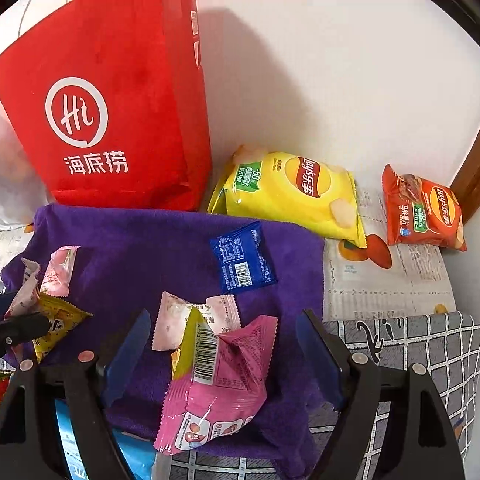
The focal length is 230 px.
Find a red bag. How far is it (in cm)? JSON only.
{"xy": [100, 89], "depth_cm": 13.7}
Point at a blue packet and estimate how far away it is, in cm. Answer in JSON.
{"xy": [244, 267], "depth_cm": 21.2}
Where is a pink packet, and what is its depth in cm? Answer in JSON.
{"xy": [215, 394], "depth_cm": 11.4}
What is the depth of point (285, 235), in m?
0.22
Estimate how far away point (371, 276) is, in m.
0.23
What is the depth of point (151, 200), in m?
0.24
